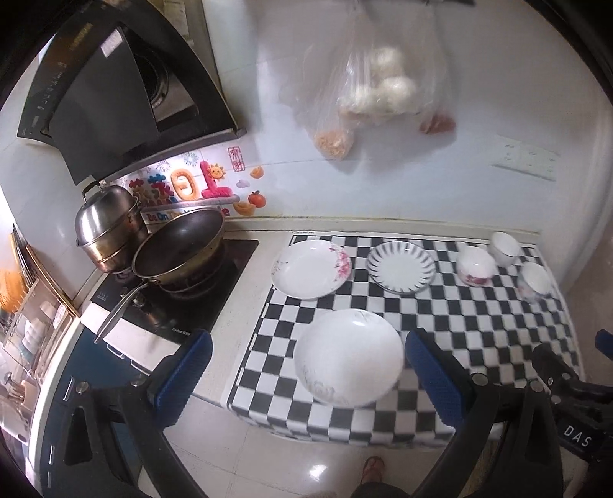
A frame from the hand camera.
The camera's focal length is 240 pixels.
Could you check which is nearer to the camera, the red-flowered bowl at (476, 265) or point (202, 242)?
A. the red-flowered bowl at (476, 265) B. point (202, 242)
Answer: A
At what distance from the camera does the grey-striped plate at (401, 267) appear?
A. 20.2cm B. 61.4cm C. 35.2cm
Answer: B
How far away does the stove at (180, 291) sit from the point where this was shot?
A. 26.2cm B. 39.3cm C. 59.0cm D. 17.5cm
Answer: C
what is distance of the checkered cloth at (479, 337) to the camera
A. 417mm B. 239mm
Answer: A
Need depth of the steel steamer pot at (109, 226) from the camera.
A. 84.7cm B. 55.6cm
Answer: B
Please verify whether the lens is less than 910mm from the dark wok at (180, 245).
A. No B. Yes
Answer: B
